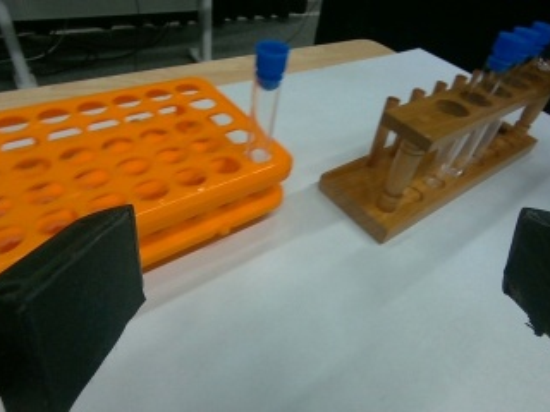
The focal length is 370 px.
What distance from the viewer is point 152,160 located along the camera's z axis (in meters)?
0.21

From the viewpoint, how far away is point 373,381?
0.610 ft

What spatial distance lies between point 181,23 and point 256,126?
2203 millimetres

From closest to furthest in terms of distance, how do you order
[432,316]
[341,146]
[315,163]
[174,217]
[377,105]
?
[174,217] < [432,316] < [315,163] < [341,146] < [377,105]

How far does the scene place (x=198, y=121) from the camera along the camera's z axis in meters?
0.25

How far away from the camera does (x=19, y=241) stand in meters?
0.17

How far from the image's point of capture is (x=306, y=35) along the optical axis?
2.33m

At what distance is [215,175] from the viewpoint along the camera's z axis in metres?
0.21

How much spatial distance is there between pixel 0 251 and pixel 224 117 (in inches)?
6.98

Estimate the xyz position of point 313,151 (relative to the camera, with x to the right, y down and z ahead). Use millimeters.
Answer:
(34, -47, 325)

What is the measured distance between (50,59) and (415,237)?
1.90 metres

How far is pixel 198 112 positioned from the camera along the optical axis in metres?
0.26

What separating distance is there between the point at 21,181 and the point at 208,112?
0.389ft

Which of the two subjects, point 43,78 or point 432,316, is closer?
point 432,316

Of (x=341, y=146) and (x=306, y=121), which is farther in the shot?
(x=306, y=121)

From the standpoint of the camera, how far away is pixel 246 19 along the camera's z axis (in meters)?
2.35

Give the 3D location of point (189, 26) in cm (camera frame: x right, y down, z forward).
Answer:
(-48.6, -103.0, 214.8)

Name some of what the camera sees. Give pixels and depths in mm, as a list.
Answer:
- orange rack [93, 162]: 207 mm
